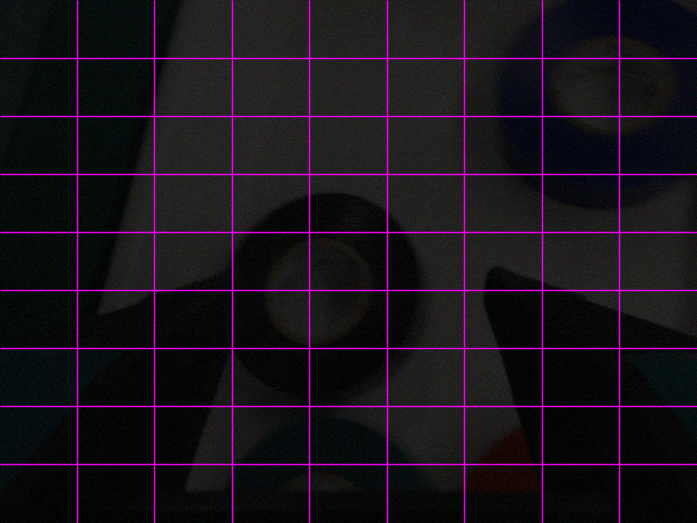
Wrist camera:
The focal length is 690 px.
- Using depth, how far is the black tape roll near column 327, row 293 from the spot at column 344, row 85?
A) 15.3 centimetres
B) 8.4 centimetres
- B
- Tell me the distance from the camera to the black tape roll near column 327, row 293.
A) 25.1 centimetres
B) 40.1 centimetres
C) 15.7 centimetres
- A
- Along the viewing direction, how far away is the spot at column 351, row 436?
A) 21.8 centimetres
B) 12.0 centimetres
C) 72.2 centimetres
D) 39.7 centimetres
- A
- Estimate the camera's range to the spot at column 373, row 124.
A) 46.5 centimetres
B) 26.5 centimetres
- B
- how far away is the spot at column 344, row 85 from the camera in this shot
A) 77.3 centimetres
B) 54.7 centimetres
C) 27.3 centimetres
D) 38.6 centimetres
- C
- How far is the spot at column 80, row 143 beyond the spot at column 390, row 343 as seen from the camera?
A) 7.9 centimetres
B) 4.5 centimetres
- A
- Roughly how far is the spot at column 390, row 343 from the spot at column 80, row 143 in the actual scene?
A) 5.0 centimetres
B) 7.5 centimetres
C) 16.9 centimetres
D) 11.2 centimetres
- C
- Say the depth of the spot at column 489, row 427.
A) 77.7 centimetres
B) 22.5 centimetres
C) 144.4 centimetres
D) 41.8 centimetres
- B
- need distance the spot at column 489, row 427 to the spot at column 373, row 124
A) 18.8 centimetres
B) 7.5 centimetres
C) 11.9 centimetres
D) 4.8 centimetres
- C
